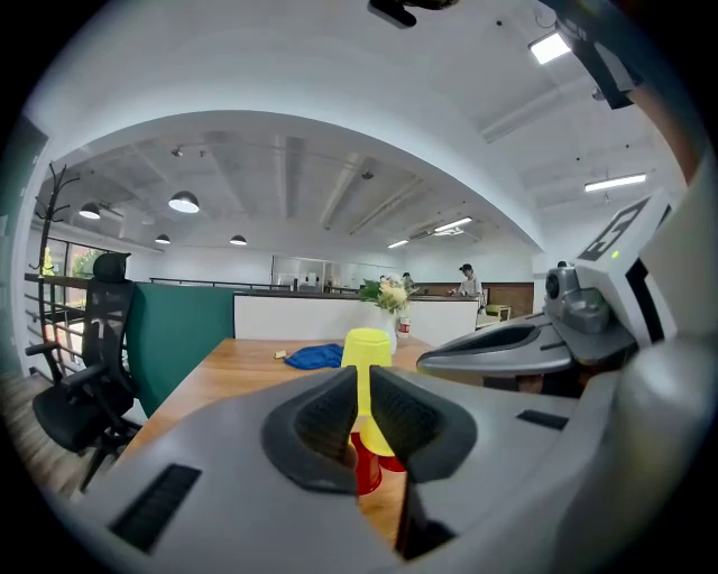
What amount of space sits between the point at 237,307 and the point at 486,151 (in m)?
3.25

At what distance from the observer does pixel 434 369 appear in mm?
105

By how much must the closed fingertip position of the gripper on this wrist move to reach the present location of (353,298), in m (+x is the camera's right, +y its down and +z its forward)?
(-0.037, 0.015, 0.774)

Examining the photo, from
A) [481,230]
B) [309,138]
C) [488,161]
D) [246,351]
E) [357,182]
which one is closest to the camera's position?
[246,351]

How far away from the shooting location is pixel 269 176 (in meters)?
3.04

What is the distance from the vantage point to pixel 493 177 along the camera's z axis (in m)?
1.66

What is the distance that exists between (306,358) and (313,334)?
0.26 m

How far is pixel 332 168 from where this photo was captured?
295.5cm

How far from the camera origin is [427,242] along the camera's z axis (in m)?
5.36

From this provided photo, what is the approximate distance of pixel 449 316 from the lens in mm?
1181

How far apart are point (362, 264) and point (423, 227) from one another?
2.23 meters

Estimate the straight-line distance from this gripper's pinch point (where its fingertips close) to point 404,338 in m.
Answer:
0.91

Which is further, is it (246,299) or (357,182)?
(357,182)

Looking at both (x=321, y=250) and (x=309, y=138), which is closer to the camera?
(x=309, y=138)

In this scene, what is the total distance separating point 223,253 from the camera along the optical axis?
4409mm

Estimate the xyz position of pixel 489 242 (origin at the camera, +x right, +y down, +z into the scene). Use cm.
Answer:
(352.0, -116.9, 384.0)

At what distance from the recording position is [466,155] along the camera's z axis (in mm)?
1440

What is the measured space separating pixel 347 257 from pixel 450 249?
325.6cm

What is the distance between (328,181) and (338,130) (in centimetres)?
282.8

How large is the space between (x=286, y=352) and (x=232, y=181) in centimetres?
436.0

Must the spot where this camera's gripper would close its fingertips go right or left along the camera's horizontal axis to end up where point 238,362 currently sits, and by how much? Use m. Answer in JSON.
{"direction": "left", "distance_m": 0.412}

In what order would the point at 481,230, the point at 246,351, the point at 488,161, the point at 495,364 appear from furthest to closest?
the point at 481,230
the point at 488,161
the point at 246,351
the point at 495,364

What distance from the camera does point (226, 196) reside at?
11.067ft

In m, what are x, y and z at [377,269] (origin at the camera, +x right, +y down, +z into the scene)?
(0.603, -0.542, 5.591)

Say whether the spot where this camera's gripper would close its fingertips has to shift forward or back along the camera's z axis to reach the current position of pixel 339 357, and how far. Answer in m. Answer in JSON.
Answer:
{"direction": "forward", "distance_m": 0.485}

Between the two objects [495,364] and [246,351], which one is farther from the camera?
[246,351]

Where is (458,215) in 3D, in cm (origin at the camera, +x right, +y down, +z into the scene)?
(259.7, -184.6, 389.1)
